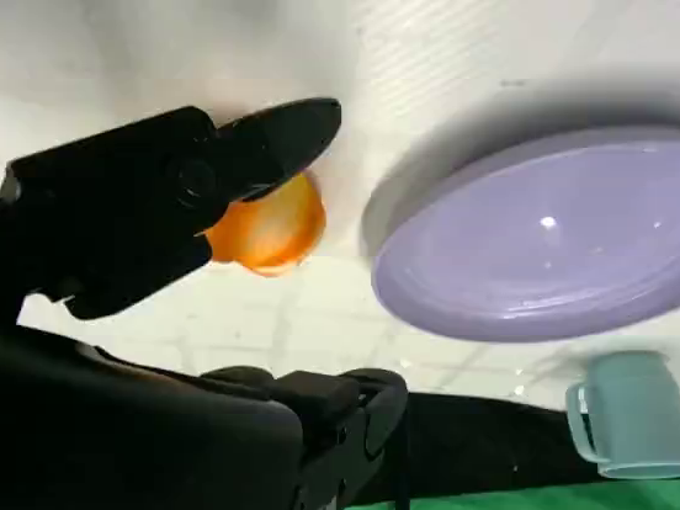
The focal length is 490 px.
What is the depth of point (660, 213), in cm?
24.8
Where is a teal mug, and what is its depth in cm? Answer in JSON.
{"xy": [632, 413], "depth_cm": 38.8}
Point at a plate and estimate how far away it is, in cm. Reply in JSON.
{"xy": [546, 240], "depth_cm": 27.4}
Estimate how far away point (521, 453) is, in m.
0.889
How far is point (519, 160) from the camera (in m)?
0.180
